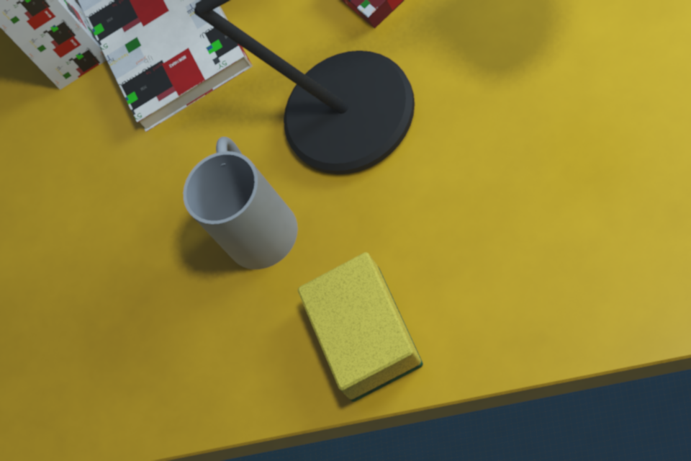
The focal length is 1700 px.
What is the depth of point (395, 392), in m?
1.491
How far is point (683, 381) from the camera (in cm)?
236.0
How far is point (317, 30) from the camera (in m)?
1.681
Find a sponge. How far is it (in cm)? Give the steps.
Pixel: (359, 327)
Endpoints: (332, 269), (385, 385)
Apparent size = √((385 − 332)² + (385 − 269)²) = 128 px
Actual size ≈ 11.6 cm
Depth = focal length × actual size / apparent size = 1700 × 11.6 / 128 = 154.1 cm
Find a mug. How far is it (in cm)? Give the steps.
Pixel: (227, 194)
Endpoints: (198, 163), (283, 258)
Apparent size = √((283 − 198)² + (258 − 163)²) = 127 px
Actual size ≈ 12.1 cm
Depth = focal length × actual size / apparent size = 1700 × 12.1 / 127 = 162.0 cm
